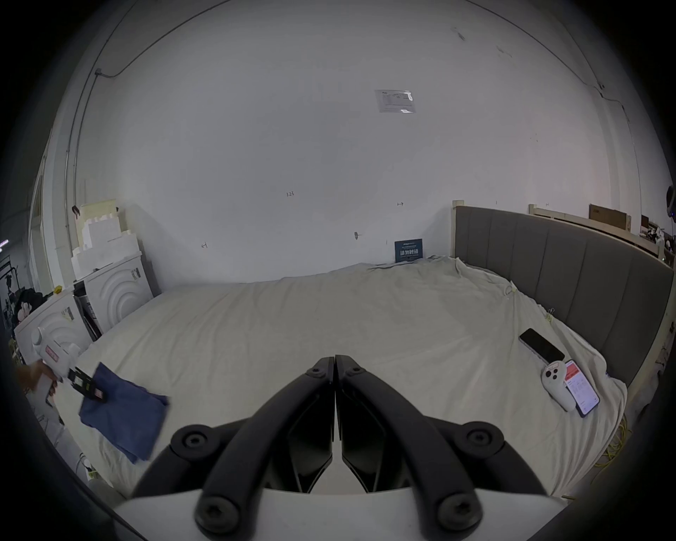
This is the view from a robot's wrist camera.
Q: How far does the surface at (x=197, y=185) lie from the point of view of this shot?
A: 996mm.
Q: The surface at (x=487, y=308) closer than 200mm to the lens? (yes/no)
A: No.
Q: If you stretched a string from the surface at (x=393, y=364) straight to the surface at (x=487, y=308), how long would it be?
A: 385mm.
